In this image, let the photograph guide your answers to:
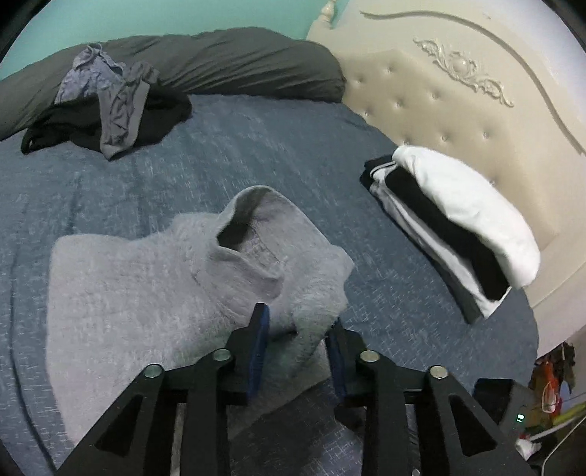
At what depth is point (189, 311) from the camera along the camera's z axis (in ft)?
0.49

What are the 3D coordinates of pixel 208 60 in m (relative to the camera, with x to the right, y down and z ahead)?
(-0.239, -0.508, 0.495)

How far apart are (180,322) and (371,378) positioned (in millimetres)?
130

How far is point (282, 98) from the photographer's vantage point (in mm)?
705

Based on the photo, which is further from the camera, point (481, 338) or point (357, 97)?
point (357, 97)

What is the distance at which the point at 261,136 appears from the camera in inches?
19.64

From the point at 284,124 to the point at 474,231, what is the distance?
0.52 m

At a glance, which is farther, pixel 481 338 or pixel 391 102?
pixel 391 102

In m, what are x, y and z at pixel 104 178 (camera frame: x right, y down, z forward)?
(-0.296, -0.097, 0.272)

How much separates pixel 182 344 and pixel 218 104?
0.62 meters

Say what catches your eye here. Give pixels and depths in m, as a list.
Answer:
- blue blanket (256, 148): 0.456 m
- long dark pillow (236, 62): 0.537 m
- cream padded headboard (465, 103): 0.466 m
- grey sweater (172, 279): 0.162 m

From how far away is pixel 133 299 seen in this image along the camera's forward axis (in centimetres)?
14.0

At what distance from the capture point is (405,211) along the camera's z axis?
404 millimetres

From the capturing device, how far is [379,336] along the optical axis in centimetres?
25.9

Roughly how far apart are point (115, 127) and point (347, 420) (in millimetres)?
562

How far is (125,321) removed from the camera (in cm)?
12.7

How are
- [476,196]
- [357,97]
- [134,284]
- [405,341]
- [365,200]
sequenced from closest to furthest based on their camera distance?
[134,284] < [405,341] < [476,196] < [365,200] < [357,97]

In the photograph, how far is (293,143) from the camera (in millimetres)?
517
